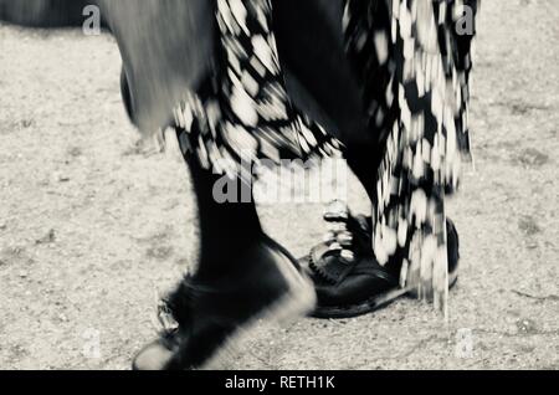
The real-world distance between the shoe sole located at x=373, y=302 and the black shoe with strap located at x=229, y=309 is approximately 0.2 m.
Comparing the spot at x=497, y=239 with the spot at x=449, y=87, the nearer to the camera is the spot at x=449, y=87.
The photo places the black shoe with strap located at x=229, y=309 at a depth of 1.7 m.
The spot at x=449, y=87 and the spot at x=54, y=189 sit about 0.8 m from each other.
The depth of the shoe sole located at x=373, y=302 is 1.7 m.
